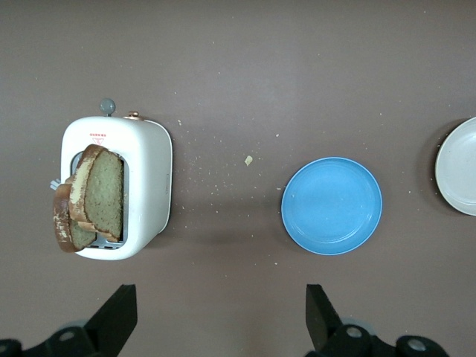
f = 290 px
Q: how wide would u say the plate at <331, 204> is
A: 7.8 in
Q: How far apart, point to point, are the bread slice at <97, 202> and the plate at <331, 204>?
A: 16.9 in
